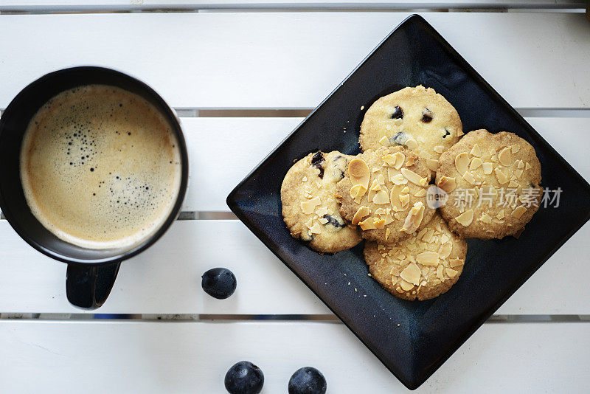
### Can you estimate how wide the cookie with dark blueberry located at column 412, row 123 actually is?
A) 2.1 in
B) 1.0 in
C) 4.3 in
A)

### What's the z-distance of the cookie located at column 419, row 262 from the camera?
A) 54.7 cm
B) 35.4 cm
B)

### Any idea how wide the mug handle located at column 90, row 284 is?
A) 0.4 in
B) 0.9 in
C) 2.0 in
B)

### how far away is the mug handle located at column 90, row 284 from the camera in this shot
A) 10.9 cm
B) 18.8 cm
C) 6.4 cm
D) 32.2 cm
D)

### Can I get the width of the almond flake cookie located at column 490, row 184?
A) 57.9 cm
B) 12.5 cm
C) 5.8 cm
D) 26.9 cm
C)

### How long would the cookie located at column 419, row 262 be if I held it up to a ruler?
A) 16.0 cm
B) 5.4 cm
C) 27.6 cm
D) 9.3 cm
B)

